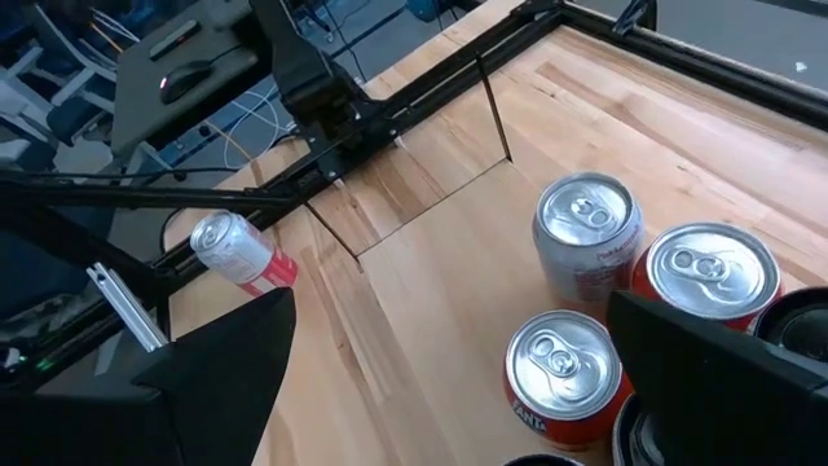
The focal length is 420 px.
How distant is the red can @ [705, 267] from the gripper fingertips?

about 16.1 cm

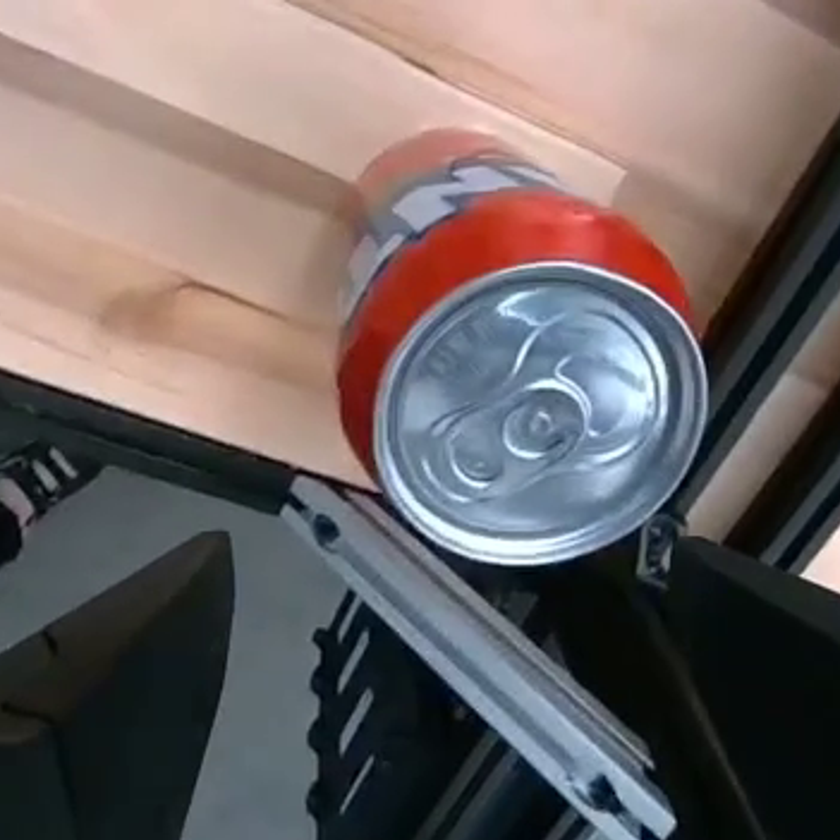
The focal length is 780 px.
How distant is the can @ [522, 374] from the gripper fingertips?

about 3.0 cm

